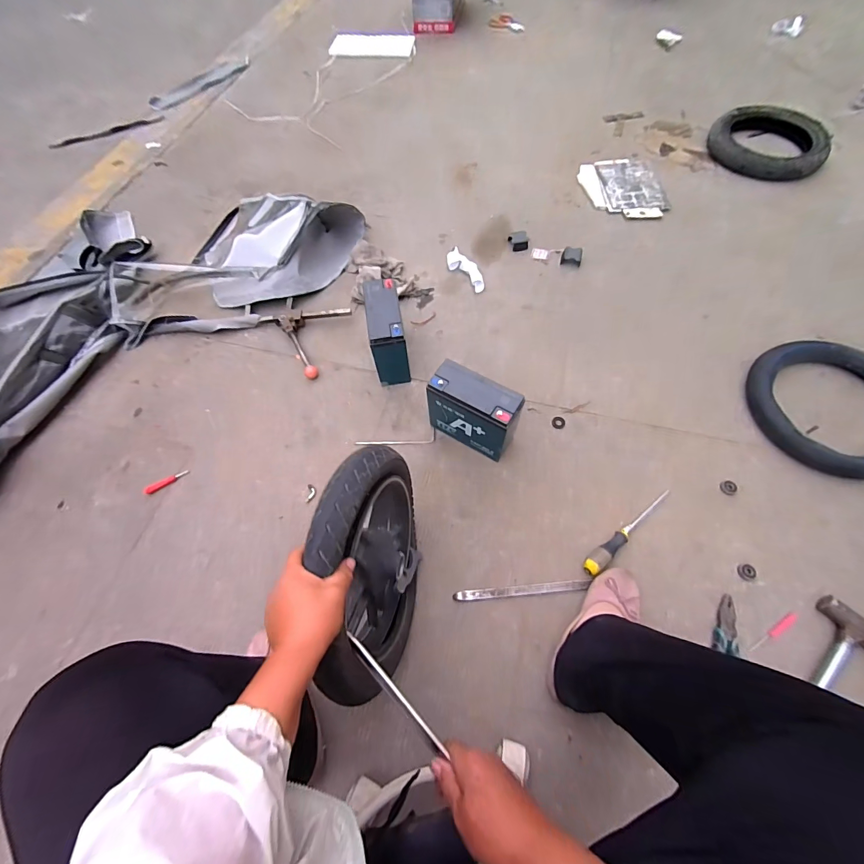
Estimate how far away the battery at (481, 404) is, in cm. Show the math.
Opposite edges: (426, 386), (514, 430)
Physical span ≈ 20.5 cm
Span in pixels = sqrt((514 - 426)^2 + (430 - 386)^2) = 98 px
Focal length ≈ 390 px
Depth = focal length * physical span / span in pixels = 390 * 20.5 / 98 = 81.6 cm
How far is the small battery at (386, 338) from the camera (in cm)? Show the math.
Opposite edges: (377, 279), (394, 384)
Physical span ≈ 25.0 cm
Span in pixels = sqrt((394 - 377)^2 + (384 - 279)^2) = 106 px
Depth = focal length * physical span / span in pixels = 390 * 25.0 / 106 = 92.0 cm
